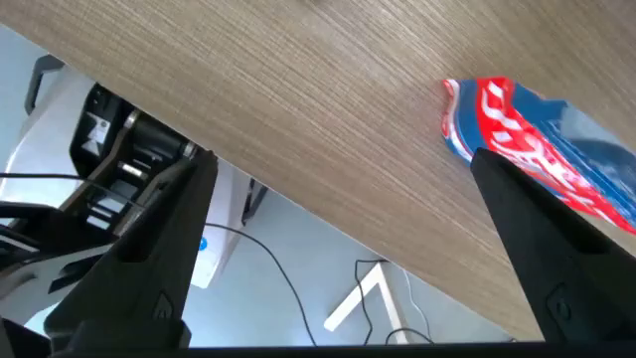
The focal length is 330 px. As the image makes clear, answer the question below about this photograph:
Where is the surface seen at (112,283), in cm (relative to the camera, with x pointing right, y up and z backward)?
(-4.4, -2.3, -6.9)

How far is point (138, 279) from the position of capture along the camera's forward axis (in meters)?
0.071

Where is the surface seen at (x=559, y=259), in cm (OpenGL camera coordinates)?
(6.1, -2.0, -8.0)

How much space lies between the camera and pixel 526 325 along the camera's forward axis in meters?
0.334

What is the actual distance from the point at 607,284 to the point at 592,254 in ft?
0.037

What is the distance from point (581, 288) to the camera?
0.073 m

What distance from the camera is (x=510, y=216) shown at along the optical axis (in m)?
0.103

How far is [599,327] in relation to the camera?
2.72 inches

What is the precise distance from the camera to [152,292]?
0.240 feet

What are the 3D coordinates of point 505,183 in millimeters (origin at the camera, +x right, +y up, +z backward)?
(61, -2, -104)

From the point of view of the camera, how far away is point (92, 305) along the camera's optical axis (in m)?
0.065

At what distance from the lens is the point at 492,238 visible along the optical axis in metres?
0.288

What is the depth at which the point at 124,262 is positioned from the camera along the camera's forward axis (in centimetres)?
7.6

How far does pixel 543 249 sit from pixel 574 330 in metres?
0.020

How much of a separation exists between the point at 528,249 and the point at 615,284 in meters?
0.026
